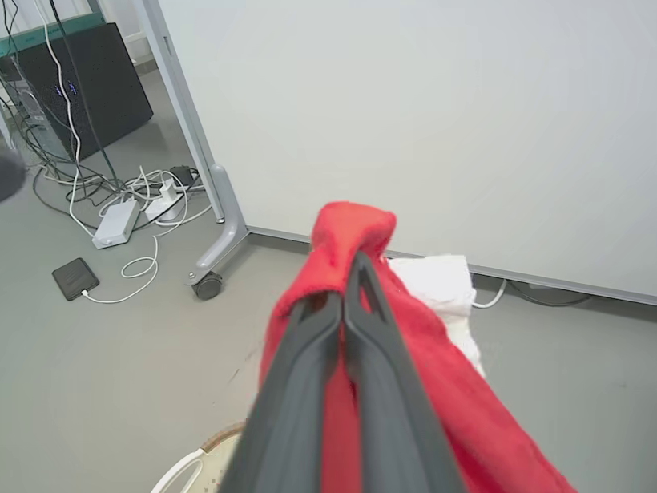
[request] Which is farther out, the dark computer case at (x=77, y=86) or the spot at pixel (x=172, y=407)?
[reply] The dark computer case at (x=77, y=86).
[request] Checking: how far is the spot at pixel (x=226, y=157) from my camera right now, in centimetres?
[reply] About 84.9 centimeters.
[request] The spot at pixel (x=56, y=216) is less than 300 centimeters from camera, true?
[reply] Yes.
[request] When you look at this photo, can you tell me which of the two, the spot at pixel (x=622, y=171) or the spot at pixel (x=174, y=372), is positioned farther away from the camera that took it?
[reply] The spot at pixel (x=174, y=372).
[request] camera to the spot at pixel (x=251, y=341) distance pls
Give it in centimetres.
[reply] About 78.1 centimeters.
